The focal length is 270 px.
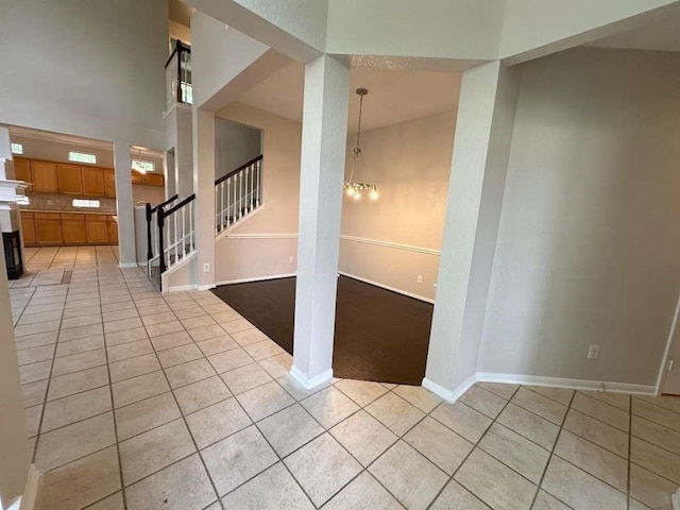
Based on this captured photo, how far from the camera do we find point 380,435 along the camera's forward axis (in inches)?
66.8

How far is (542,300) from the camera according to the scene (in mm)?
2209

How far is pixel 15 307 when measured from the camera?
3.15 meters

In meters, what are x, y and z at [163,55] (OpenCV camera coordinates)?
(-3.77, -4.24, 5.72)

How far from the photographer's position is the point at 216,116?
164 inches

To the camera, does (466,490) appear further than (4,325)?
Yes

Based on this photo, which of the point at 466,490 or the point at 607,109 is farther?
the point at 607,109

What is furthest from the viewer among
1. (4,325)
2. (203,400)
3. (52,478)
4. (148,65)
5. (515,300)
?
(148,65)

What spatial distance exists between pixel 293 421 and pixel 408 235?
3503 mm

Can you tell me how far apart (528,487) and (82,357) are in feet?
10.9

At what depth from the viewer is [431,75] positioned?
290 cm

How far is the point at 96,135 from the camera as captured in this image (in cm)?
495

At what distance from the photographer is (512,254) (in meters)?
2.17

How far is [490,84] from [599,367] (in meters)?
2.44

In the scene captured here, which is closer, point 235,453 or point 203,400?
point 235,453

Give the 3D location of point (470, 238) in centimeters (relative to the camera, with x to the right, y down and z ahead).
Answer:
(91, -11, 187)

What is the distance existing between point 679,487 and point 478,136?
2.29 metres

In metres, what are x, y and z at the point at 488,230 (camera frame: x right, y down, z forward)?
(1.10, -0.19, 2.00)

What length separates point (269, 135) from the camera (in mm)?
4711

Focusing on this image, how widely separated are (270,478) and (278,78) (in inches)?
150

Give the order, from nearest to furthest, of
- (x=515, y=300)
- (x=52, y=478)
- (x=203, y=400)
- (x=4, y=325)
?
(x=4, y=325) → (x=52, y=478) → (x=203, y=400) → (x=515, y=300)

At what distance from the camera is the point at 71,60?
4793mm

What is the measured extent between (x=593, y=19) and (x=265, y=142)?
14.1ft
